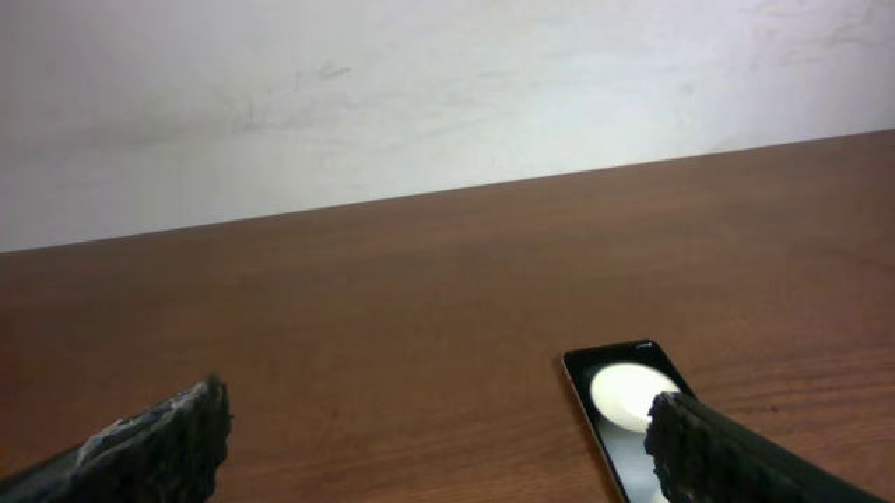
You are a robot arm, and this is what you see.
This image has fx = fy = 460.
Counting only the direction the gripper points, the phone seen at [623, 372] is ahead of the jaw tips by 16.8 centimetres.
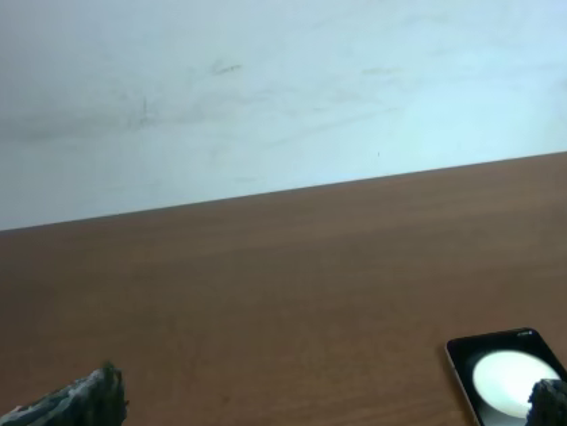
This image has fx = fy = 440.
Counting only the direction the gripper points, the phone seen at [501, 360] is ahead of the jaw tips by 16.8 centimetres.
